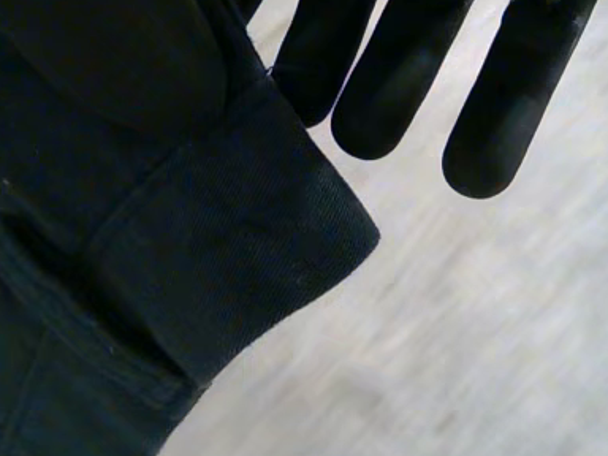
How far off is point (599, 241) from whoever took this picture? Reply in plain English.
Measured from the camera, point (599, 241) is 22 inches away.
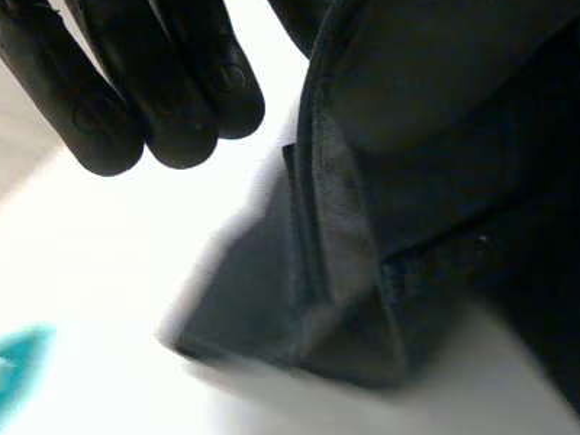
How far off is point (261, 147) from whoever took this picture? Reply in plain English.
Measured from the camera, point (261, 147) is 14 inches away.
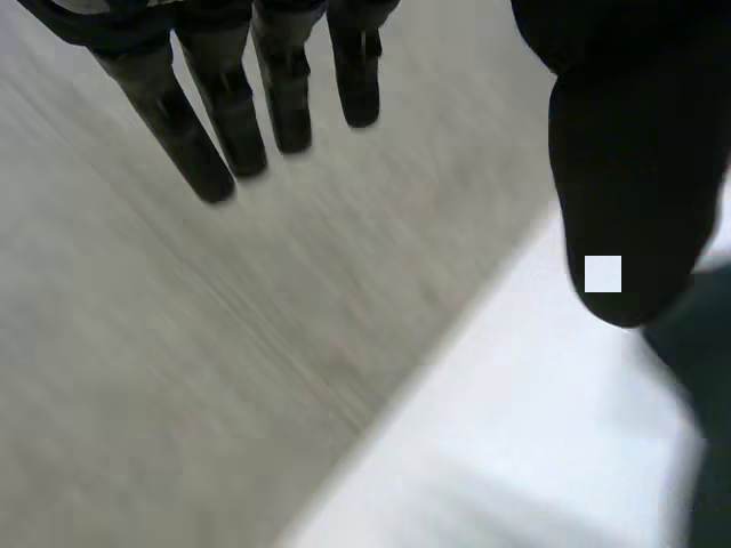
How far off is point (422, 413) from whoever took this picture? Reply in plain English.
Measured from the camera, point (422, 413) is 23 inches away.
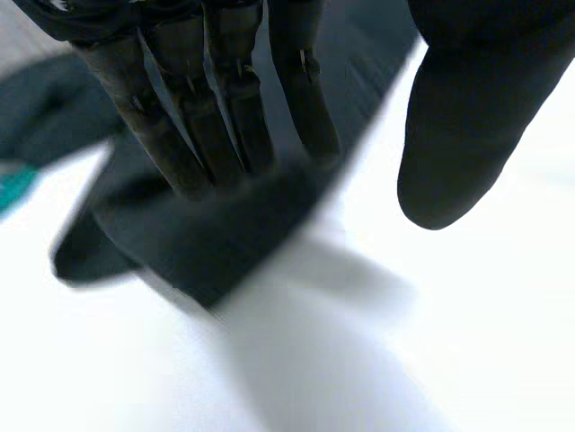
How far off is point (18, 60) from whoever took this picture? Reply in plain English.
Measured from the camera, point (18, 60) is 23 inches away.
